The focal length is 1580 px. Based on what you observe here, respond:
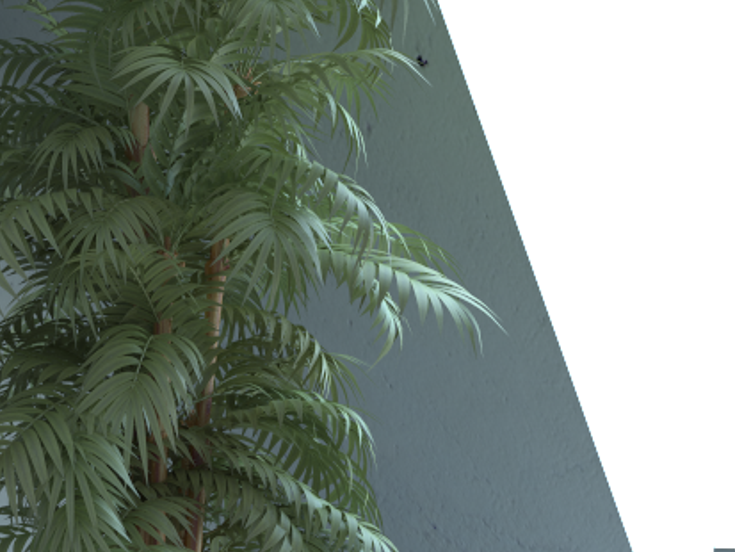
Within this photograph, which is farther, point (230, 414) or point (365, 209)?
point (230, 414)

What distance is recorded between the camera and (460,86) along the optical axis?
2.90 metres

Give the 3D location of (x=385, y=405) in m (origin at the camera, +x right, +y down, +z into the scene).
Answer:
(0.04, 0.28, 3.47)

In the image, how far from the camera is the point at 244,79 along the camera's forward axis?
226 cm

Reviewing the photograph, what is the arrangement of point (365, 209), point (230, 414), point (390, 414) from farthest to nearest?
point (390, 414), point (230, 414), point (365, 209)

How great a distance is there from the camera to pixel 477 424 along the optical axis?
11.0 feet

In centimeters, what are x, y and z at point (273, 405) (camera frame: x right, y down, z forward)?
(-14, 19, 227)

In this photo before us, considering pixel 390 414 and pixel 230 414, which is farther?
pixel 390 414

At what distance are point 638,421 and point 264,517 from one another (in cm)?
140

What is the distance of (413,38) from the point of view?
289 centimetres

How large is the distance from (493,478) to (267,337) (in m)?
1.05

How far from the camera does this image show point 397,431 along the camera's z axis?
3494 millimetres

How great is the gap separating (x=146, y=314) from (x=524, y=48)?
112cm

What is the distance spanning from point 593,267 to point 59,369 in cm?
142

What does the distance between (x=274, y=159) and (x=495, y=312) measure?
3.85 ft

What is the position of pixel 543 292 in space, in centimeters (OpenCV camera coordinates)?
(33, 3, 307)

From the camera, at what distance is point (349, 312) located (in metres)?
3.36

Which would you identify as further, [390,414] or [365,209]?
[390,414]

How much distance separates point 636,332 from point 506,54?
0.71m

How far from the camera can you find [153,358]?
6.73ft

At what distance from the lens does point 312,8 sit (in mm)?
2295

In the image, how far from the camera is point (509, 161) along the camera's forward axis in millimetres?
2991

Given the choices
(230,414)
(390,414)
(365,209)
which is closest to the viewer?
(365,209)
